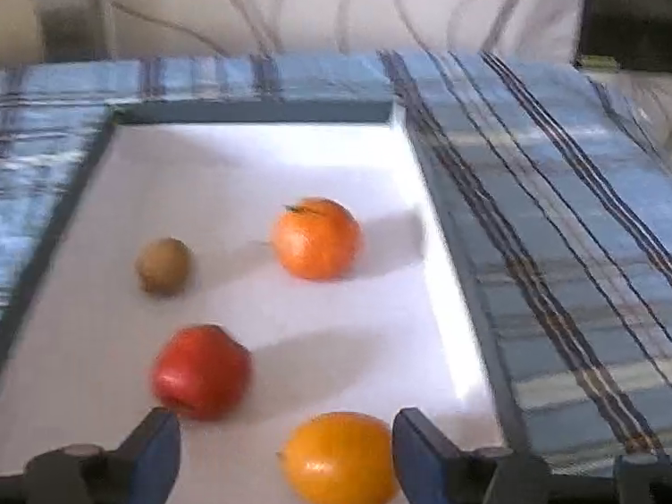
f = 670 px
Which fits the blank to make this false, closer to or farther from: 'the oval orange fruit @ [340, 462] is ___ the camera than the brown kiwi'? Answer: farther from
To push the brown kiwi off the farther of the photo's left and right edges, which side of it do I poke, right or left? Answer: left
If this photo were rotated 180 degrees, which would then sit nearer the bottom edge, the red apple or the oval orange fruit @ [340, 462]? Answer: the red apple
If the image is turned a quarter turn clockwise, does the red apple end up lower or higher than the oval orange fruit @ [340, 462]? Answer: higher
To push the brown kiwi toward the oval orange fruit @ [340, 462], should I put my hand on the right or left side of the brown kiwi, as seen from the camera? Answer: left
